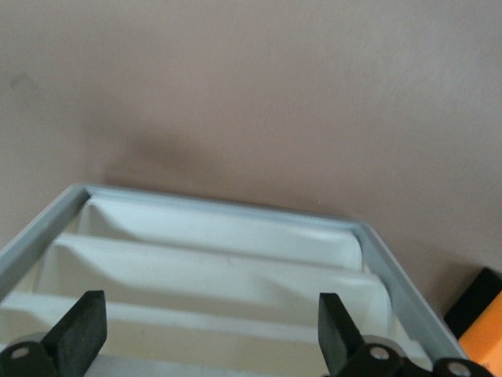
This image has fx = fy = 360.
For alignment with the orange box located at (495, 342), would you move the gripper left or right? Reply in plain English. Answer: With the gripper as reference, the orange box located at (495, 342) sits to the right.
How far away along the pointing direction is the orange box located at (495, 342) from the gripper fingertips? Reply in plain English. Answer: The approach depth from the fingertips to the orange box located at (495, 342) is about 0.152 m.
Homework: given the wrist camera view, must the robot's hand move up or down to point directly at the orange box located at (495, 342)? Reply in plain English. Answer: In the camera picture, the jaws need to travel toward the orange box located at (495, 342) by going down.
